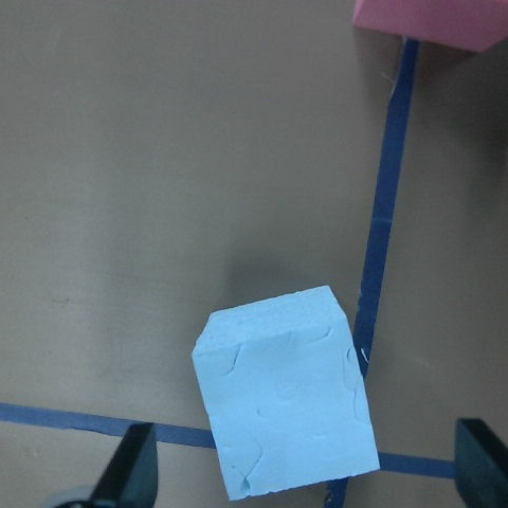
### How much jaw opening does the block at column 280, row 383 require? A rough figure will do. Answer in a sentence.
The real width of the block at column 280, row 383 is roughly 58 mm.

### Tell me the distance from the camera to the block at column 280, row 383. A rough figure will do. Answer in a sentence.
From where the picture was taken, the block at column 280, row 383 is about 182 mm away.

